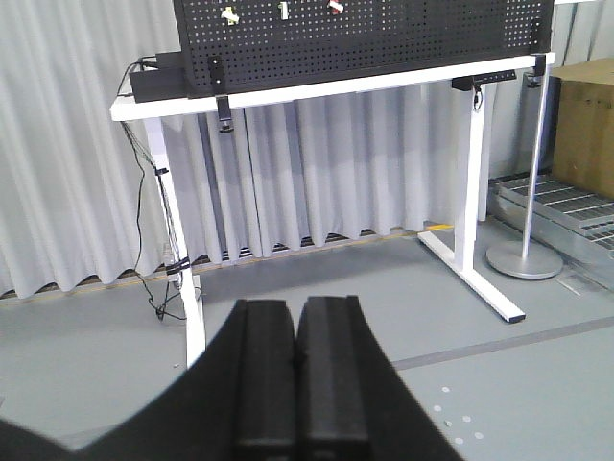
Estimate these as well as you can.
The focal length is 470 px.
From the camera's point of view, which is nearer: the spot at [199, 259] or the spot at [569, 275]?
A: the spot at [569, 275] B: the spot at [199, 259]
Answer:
A
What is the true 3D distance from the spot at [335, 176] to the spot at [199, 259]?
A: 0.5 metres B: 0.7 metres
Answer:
B
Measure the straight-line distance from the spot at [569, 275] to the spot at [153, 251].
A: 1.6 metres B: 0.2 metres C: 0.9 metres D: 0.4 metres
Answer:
A
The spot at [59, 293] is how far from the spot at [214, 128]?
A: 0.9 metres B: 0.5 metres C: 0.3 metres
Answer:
A
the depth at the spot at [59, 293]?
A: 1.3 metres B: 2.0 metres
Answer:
B
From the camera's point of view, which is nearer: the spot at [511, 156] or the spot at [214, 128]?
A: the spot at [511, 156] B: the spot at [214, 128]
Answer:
B
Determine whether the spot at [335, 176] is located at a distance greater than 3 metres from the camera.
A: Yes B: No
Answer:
B
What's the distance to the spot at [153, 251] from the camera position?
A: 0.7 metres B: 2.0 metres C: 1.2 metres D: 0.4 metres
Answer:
B
